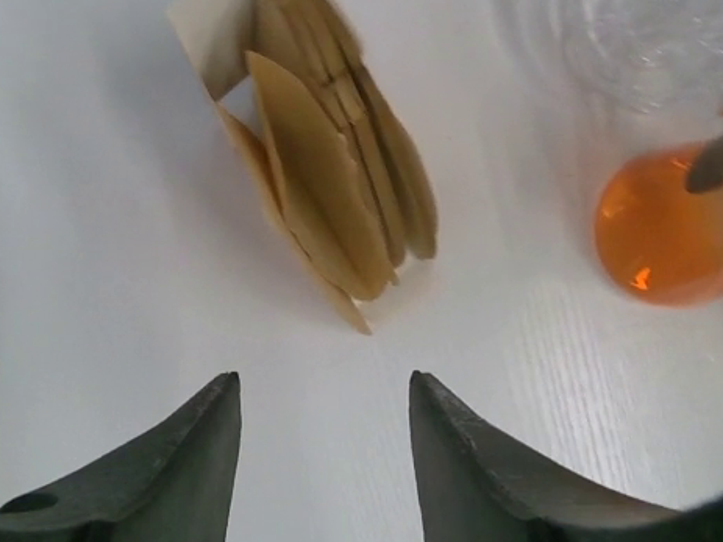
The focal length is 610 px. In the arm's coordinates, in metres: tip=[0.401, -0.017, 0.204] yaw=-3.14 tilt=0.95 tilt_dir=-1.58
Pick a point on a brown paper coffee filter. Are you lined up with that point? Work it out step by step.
Brown paper coffee filter: at (314, 169)
Where the gripper would land if it went straight down: (326, 370)
Offset right in the picture ≈ -0.004 m
Offset up in the picture ≈ 0.086 m
Picture right, in the arm's axes = (cos(yaw), sin(yaw)) = (cos(-3.14), sin(-3.14)) = (-1.000, -0.002)
Picture up, in the arm's axes = (-sin(yaw), cos(yaw)) = (0.002, -1.000)
Move = offset right × picture right + offset up × picture up = -0.004 × (-1.000, -0.002) + 0.086 × (0.002, -1.000) = (0.004, -0.086) m
Goal = tip + move = (0.401, -0.017) + (0.004, -0.086) = (0.405, -0.103) m
Distance to move = √(0.004² + (-0.086)²) = 0.086 m
Lined up (within 0.02 m)? 0.086 ≥ 0.02, so no
